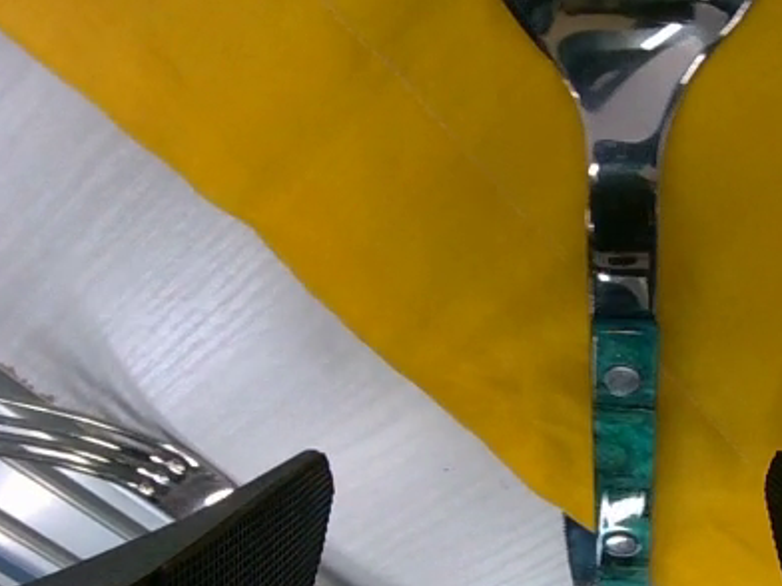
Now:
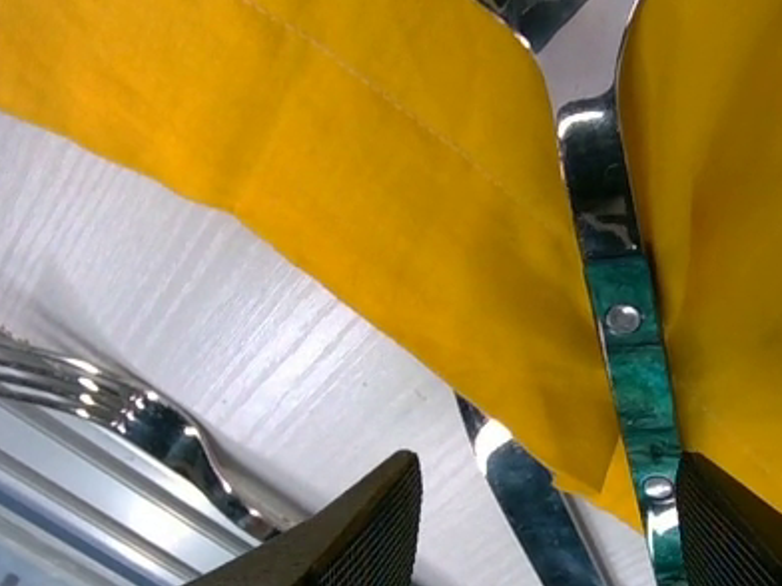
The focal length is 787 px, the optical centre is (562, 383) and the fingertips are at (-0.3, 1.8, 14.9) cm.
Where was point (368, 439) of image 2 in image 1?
[433, 520]
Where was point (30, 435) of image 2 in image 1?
[45, 499]
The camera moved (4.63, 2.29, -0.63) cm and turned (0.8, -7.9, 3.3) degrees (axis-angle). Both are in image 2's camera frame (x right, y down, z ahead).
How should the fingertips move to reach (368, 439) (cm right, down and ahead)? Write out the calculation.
Match in image 1: (433, 520)
Lens distortion: small
Corrected for the turn = (433, 520) rotated by (-0.8, 7.9, -3.3) degrees = (551, 534)
Parallax in x = 551 - 368 = 183 px
Pixels from centre = 551 - 562 = -11 px
Depth = (focal length * move right - pixels from centre * move ahead) / parallax = (787 * 4.63 - (-11) * (-0.63)) / 183 = (3643.81 - 6.93) / 183 = 3636.88 / 183 = 19.9 cm
Right of the camera = (x - centre x) * depth / focal length = (368 - 562) * 19.9 / 787 = -4.9 cm
Down from the camera = (y - centre y) * depth / focal length = (439 - 383) * 19.9 / 787 = 1.4 cm
From the fingertips = (right, down, depth) - fingertips = (-4.9, 1.4, 19.9) - (-0.3, 1.8, 14.9) = (-4.6, -0.4, 5.0) cm
Between the fingers? no
